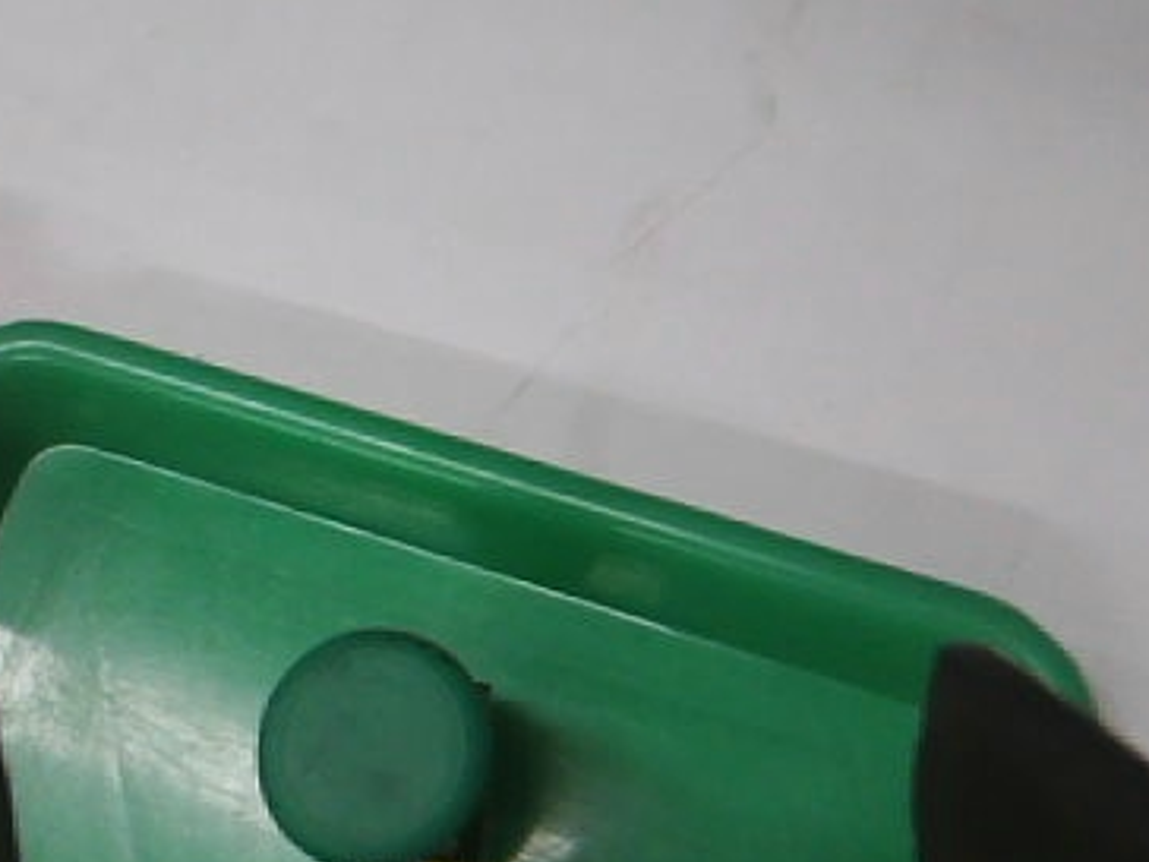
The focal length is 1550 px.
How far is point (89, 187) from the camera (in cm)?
37.4
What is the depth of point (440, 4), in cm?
38.2
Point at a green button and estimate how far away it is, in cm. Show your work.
Pixel: (377, 727)
Opposite edges: (260, 753), (487, 753)
Apparent size = 487 - 260 = 227 px
Actual size ≈ 3.7 cm
Depth = focal length × actual size / apparent size = 1550 × 3.7 / 227 = 25.3 cm
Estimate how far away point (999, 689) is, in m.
0.105
